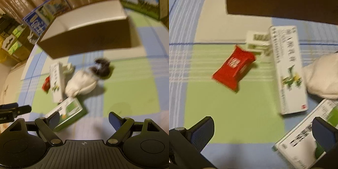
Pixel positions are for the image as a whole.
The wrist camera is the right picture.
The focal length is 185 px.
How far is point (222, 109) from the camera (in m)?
0.265
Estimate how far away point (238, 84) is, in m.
0.288
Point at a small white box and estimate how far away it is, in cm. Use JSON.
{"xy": [257, 40], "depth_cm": 30.9}
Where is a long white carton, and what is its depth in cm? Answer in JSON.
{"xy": [289, 70], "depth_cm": 25.6}
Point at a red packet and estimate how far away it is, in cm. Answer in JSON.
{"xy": [234, 67], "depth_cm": 27.4}
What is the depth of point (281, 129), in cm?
26.0
